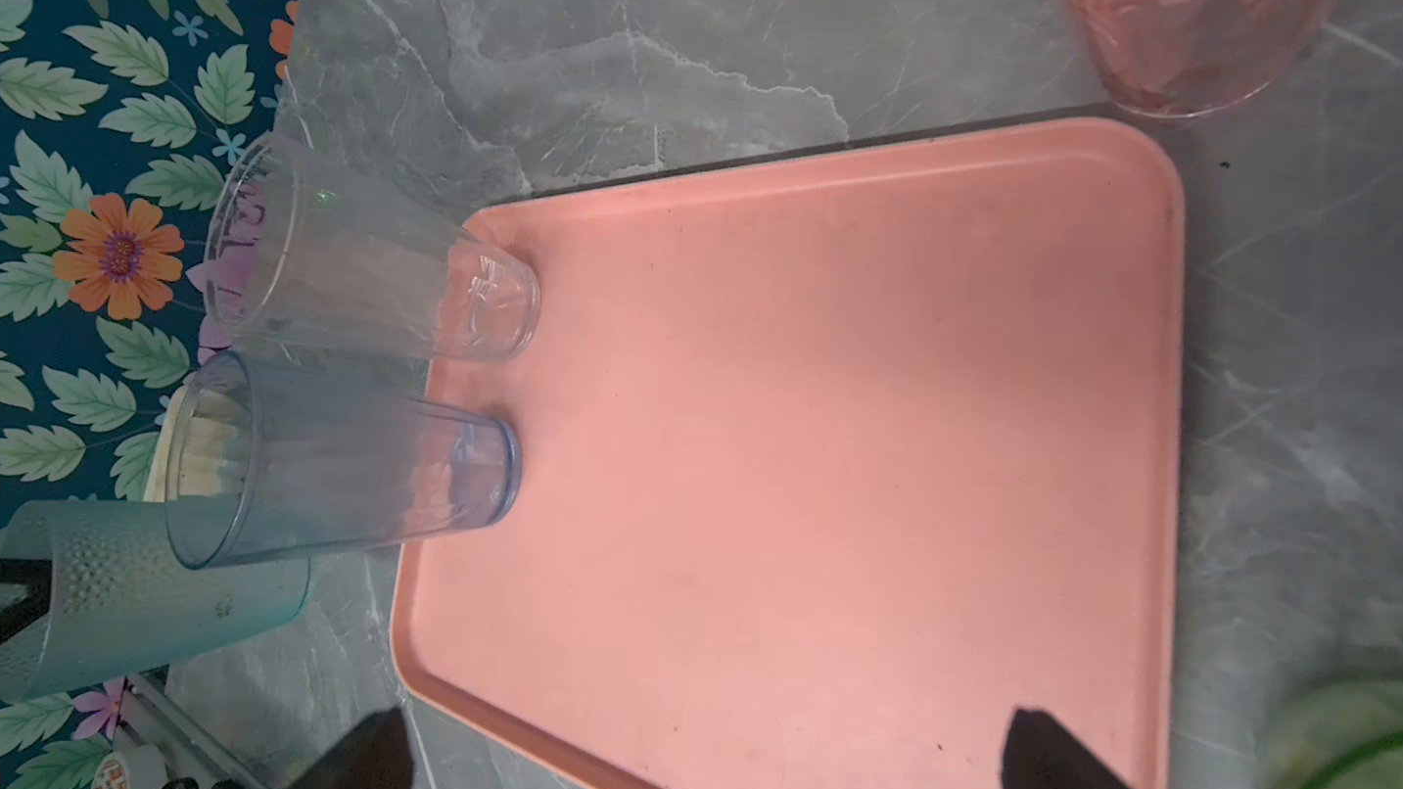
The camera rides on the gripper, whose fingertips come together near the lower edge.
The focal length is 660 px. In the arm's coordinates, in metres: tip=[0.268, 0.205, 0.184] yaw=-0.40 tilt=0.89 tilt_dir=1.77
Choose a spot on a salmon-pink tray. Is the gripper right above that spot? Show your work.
Salmon-pink tray: pixel (837, 398)
Spot straight below the gripper: (968, 630)
Gap right in the image: about -0.042 m
Gap up in the image: about 0.082 m
Image right, in the arm's axes = (cos(yaw), sin(yaw)) = (cos(-0.40), sin(-0.40)) = (0.921, -0.389)
Image up, in the arm's axes = (-sin(yaw), cos(yaw)) = (0.389, 0.921)
Move = gap right * image right + gap up * image up = -0.042 * (0.921, -0.389) + 0.082 * (0.389, 0.921) = (-0.007, 0.092) m
Goal = tip + move = (0.268, 0.205) + (-0.007, 0.092) = (0.261, 0.297) m
Length of the move = sqrt((-0.007)^2 + 0.092^2) = 0.092 m
Lined up (within 0.02 m)? 0.092 >= 0.02, so no
